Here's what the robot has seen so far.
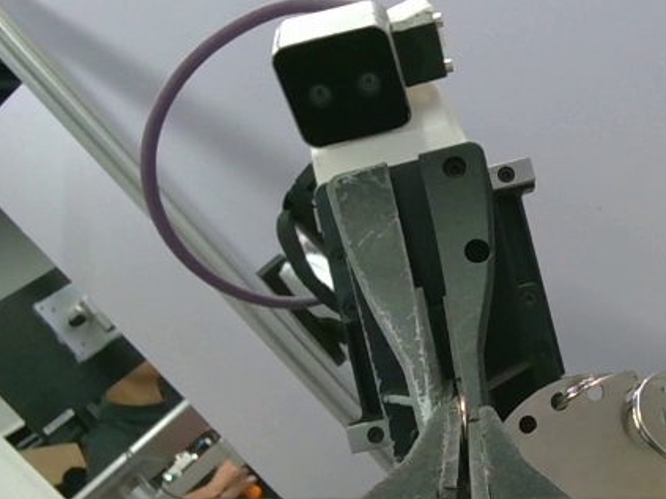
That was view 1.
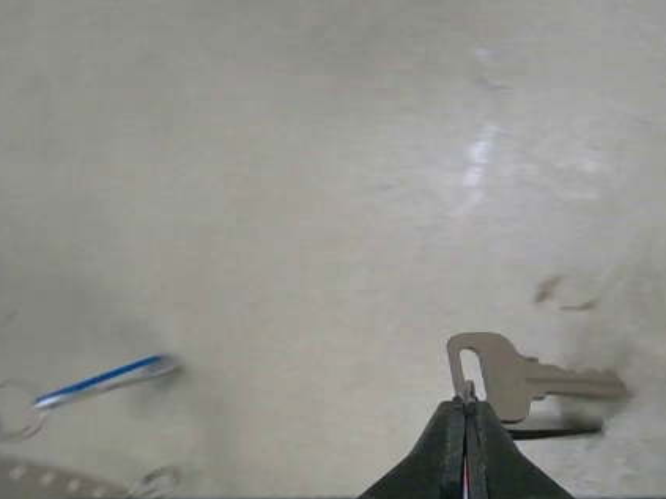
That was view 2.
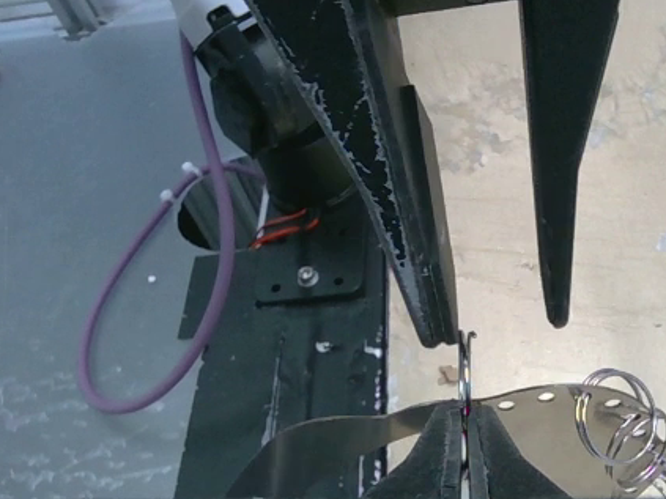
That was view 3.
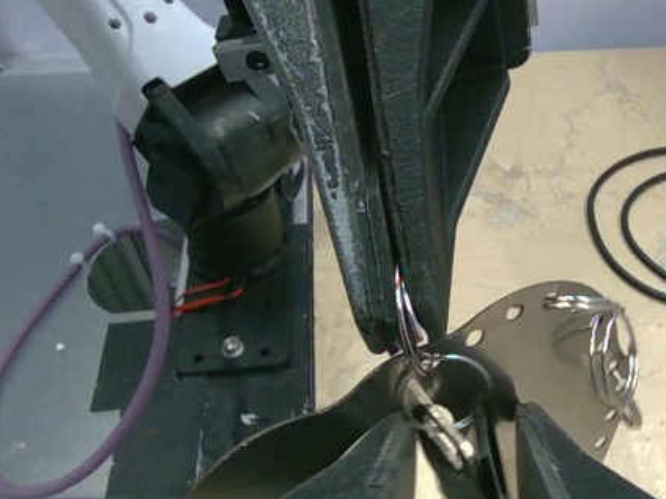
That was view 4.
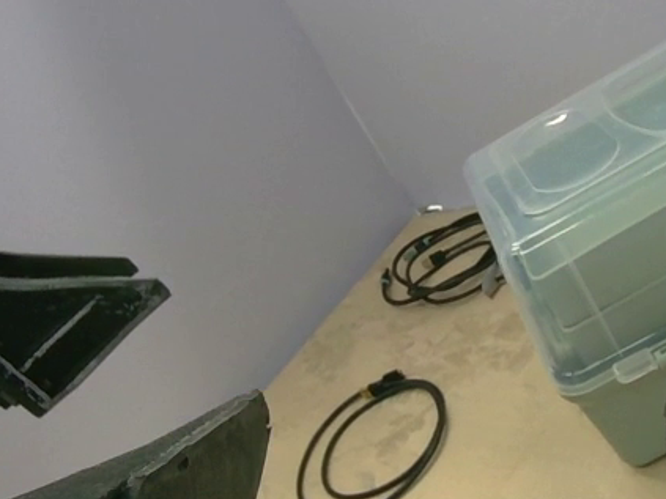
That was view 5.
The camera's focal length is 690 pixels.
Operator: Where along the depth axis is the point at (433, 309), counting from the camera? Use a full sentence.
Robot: In this image, the depth of the point at (433, 309) is roughly 819 mm.
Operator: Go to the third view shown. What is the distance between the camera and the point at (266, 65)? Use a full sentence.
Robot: The distance between the lens and the point at (266, 65) is 382 mm.
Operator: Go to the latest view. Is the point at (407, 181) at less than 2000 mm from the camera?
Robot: yes
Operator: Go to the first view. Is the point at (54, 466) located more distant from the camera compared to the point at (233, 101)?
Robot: yes
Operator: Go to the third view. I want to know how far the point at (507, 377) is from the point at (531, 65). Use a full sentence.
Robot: Taking depth into account, the point at (507, 377) and the point at (531, 65) are 289 mm apart.
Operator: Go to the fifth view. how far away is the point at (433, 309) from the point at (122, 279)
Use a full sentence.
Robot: The distance separating the point at (122, 279) and the point at (433, 309) is roughly 495 mm.
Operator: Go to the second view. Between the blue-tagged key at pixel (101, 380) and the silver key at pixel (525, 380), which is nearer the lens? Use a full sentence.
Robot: The silver key at pixel (525, 380) and the blue-tagged key at pixel (101, 380) differ in depth, and the closer of them is the silver key.
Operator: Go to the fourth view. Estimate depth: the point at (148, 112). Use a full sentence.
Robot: Measured from the camera, the point at (148, 112) is 390 mm away.
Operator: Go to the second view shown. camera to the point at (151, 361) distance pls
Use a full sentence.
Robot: From the lens, the point at (151, 361) is about 305 mm away.
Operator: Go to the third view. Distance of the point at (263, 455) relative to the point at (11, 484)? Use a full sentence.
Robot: Measured point to point, the point at (11, 484) and the point at (263, 455) are 144 mm apart.
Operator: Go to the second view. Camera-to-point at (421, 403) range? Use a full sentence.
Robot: From the lens, the point at (421, 403) is about 220 mm away.
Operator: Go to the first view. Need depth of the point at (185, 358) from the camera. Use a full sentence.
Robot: Along the camera's viewing axis, the point at (185, 358) is 1143 mm out.
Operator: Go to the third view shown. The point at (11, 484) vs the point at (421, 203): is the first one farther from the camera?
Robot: yes
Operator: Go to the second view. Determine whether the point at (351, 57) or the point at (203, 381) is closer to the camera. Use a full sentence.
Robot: Between the point at (351, 57) and the point at (203, 381), the one more in the foreground is the point at (351, 57).
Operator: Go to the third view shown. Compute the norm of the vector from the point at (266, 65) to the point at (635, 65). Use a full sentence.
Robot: The point at (266, 65) and the point at (635, 65) are 301 mm apart.
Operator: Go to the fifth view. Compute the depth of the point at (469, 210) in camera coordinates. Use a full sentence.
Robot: The point at (469, 210) sits 1007 mm from the camera.
